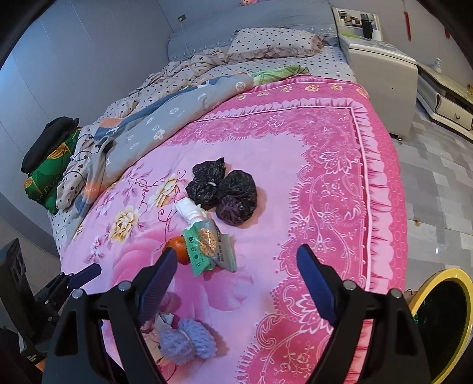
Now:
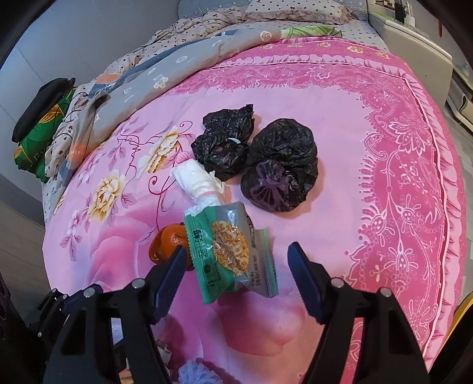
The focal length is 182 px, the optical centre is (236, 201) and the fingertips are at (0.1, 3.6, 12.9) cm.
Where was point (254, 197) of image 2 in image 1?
[222, 217]
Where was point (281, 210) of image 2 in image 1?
[237, 223]
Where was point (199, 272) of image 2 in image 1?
[192, 259]
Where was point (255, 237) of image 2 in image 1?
[221, 237]
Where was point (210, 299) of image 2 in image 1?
[197, 273]
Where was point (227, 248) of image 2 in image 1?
[205, 242]
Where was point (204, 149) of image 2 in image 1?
[193, 191]
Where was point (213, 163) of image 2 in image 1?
[199, 199]
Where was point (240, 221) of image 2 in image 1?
[211, 227]
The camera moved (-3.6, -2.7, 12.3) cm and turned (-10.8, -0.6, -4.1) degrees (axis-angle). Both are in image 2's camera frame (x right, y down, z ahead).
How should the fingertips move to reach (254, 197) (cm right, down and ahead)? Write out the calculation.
In image 1: (222, 217)
Lens distortion: small
Corrected for the turn = (222, 217) rotated by (10.8, 0.6, 4.1) degrees = (224, 182)
Disparity in x = 224 − 254 = -30 px
Pixels from centre = 224 − 236 = -12 px
Depth = (focal length × move right − pixels from centre × move ahead) / disparity = (182 × (-3.6) − (-12) × 12.3) / (-30) = (-655.2 − (-147.6)) / (-30) = -507.6 / (-30) = 16.9 cm
Right of the camera = (x − centre x) × depth / focal length = (254 − 236) × 16.9 / 182 = 1.7 cm
Down from the camera = (y − centre y) × depth / focal length = (197 − 201) × 16.9 / 182 = -0.4 cm
From the fingertips = (right, down, depth) − fingertips = (1.7, -0.4, 16.9) − (0.1, 3.6, 12.9) = (1.6, -4.0, 4.0) cm
Would the fingertips close on that exact spot? no
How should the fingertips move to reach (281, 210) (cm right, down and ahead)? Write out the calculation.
In image 1: (237, 223)
Lens distortion: small
Corrected for the turn = (237, 223) rotated by (10.8, 0.6, 4.1) degrees = (239, 189)
Disparity in x = 239 − 281 = -42 px
Pixels from centre = 239 − 236 = 3 px
Depth = (focal length × move right − pixels from centre × move ahead) / disparity = (182 × (-3.6) − 3 × 12.3) / (-42) = (-655.2 − 36.9) / (-42) = -692.1 / (-42) = 16.5 cm
Right of the camera = (x − centre x) × depth / focal length = (281 − 236) × 16.5 / 182 = 4.1 cm
Down from the camera = (y − centre y) × depth / focal length = (210 − 201) × 16.5 / 182 = 0.8 cm
From the fingertips = (right, down, depth) − fingertips = (4.1, 0.8, 16.5) − (0.1, 3.6, 12.9) = (4.0, -2.8, 3.6) cm
Would the fingertips close on that exact spot? no
